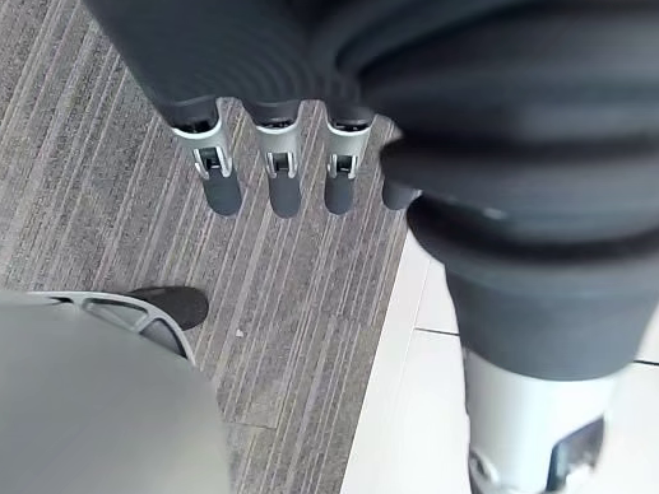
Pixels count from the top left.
The spot at (541,423) appears at a camera distance of 0.07 m.
The spot at (520,464) appears at a camera distance of 0.08 m.
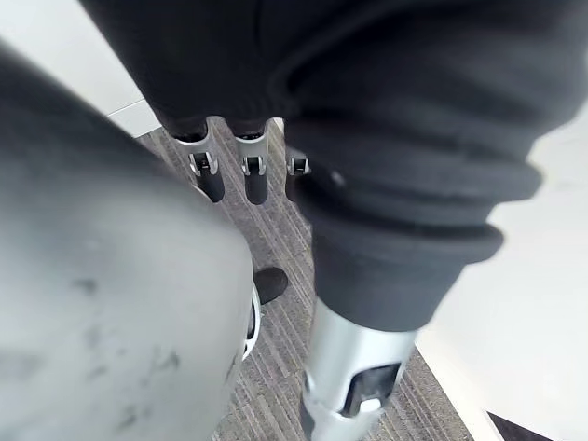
The spot at (400,239) appears at a camera distance of 0.05 m.
The spot at (281,110) appears at a camera distance of 0.07 m.
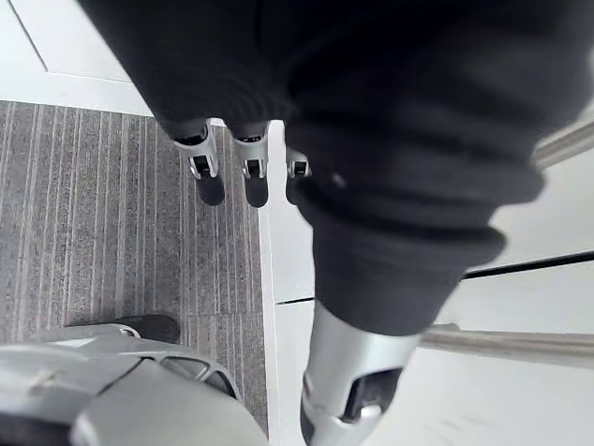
The spot at (272,313) appears at a camera distance of 0.53 m.
The spot at (197,301) appears at a camera distance of 0.55 m.
